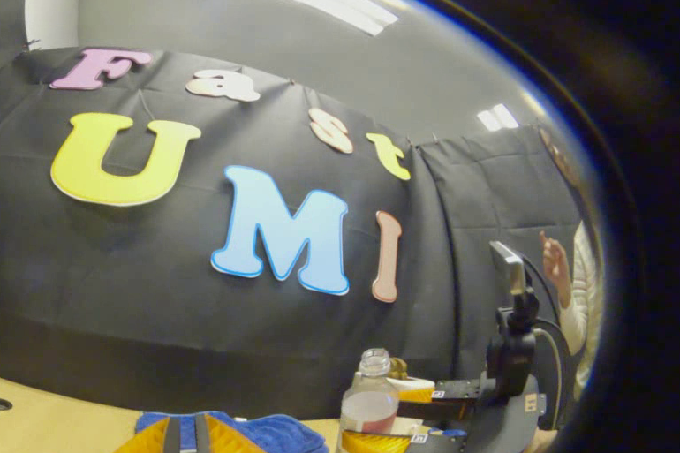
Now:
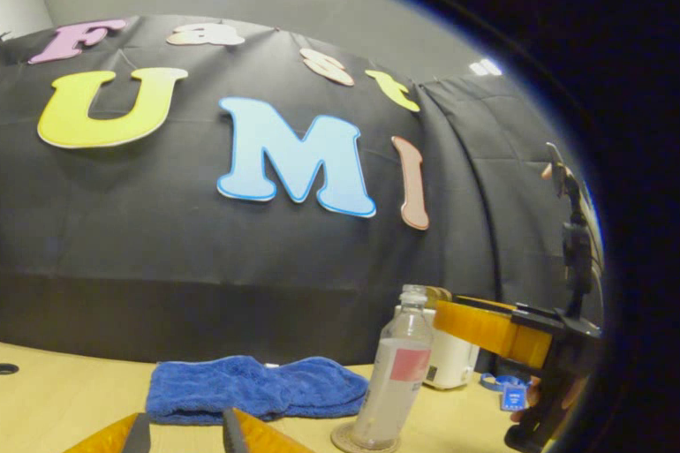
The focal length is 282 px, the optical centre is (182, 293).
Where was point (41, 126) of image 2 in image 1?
[54, 169]
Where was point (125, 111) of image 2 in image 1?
[137, 169]
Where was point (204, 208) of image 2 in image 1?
[197, 278]
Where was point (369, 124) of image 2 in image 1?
[358, 196]
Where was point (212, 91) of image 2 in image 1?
[220, 154]
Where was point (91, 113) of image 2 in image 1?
[104, 164]
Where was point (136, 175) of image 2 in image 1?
[139, 236]
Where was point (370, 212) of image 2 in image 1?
[343, 290]
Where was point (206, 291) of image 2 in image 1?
[188, 353]
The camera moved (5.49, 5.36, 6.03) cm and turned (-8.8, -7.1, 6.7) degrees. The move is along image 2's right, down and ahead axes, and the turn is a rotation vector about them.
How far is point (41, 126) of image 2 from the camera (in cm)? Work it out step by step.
Match in image 1: (54, 169)
Lens distortion: too large to triangulate
Depth ≈ 50.6 cm
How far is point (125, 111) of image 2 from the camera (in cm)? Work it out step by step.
Match in image 1: (137, 169)
Lens distortion: too large to triangulate
Depth ≈ 53.8 cm
